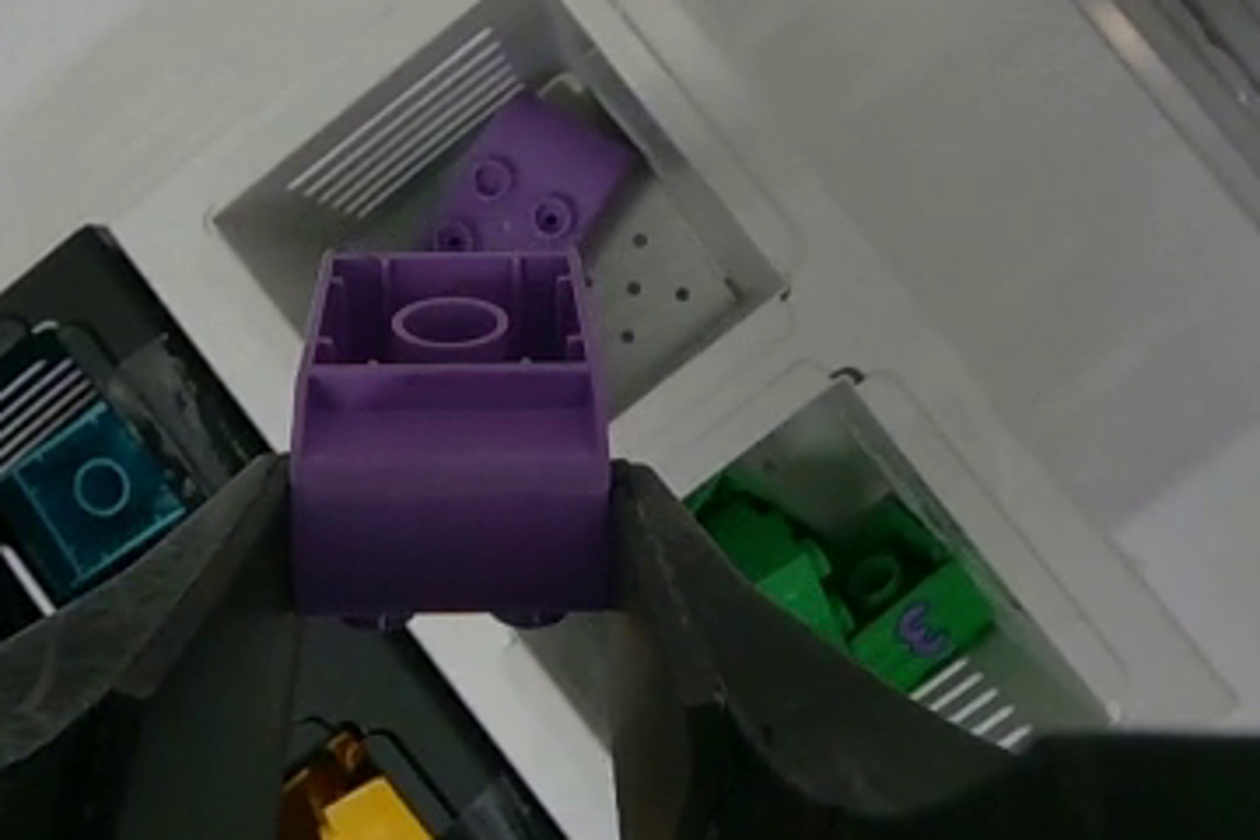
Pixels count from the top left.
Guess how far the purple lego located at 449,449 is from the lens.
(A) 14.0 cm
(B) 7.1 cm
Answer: A
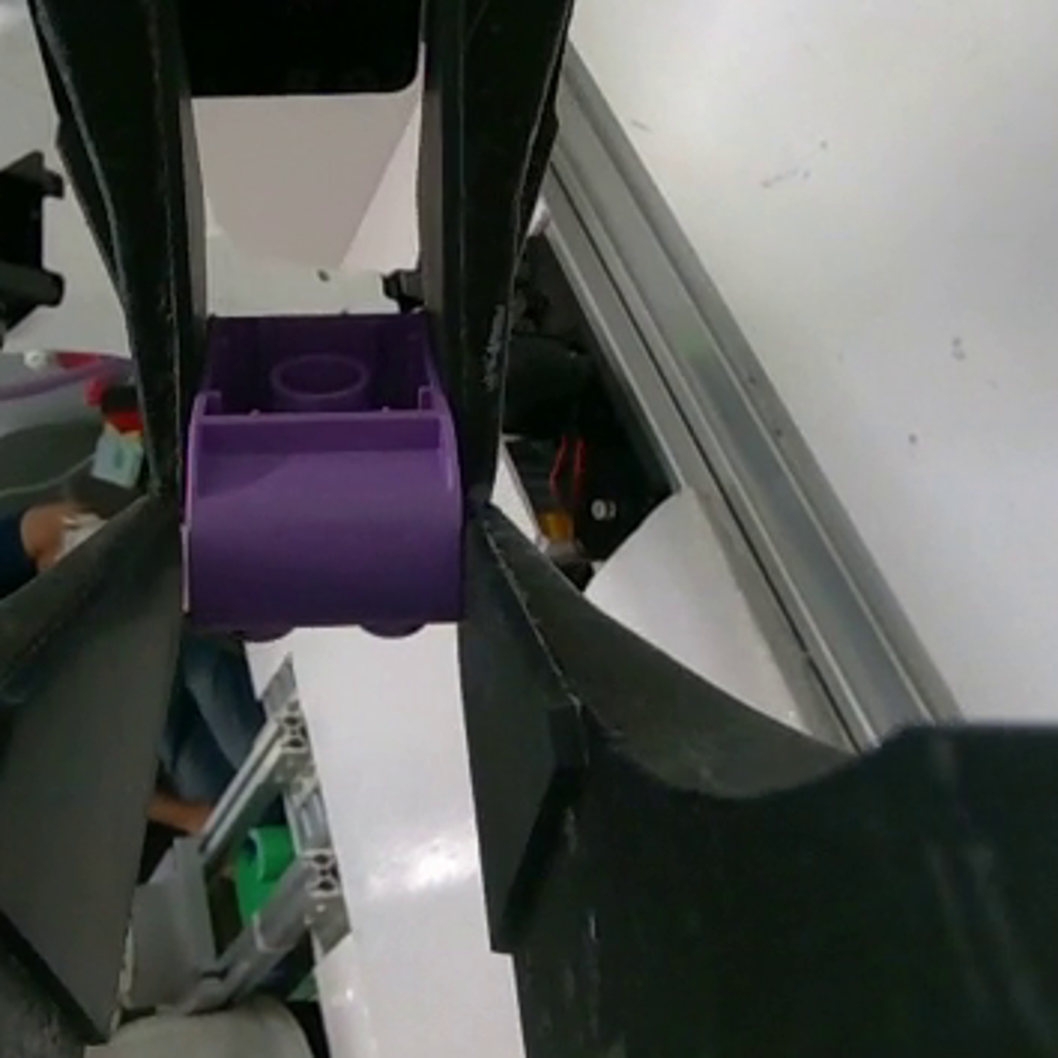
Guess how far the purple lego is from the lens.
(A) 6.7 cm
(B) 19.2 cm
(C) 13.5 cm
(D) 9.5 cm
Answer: C
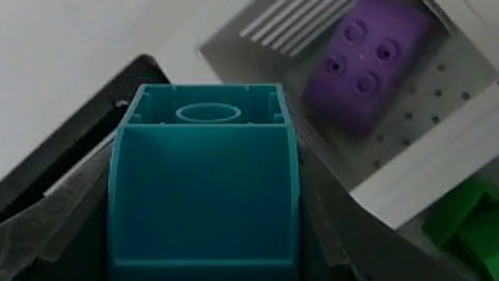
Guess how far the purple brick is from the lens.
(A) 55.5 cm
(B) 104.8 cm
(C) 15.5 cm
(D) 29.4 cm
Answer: D
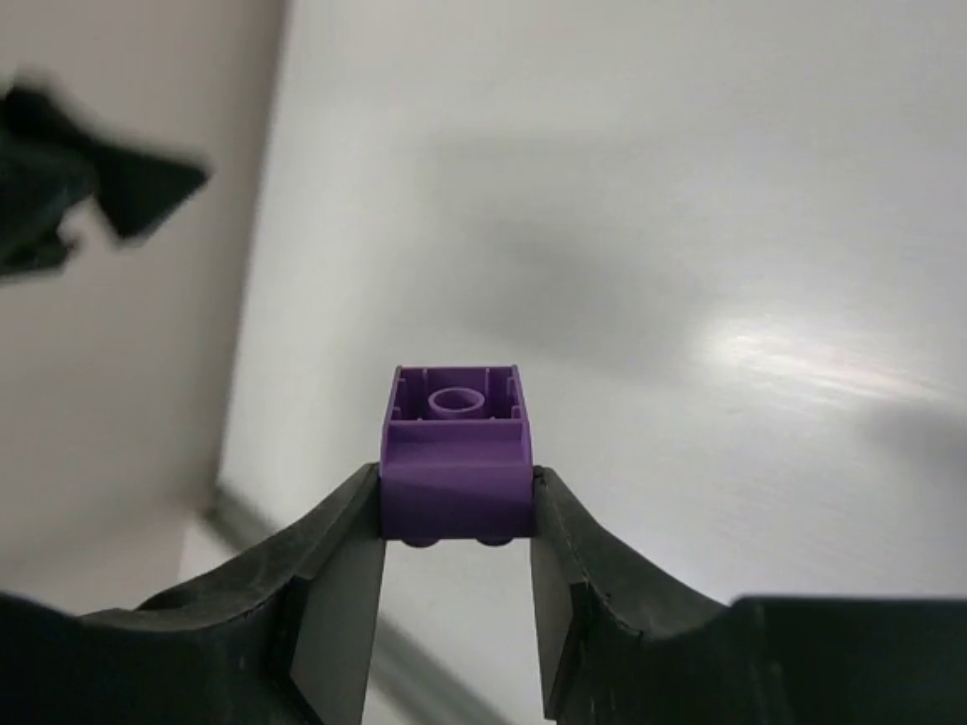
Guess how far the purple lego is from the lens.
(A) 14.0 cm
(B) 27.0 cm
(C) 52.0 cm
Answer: A
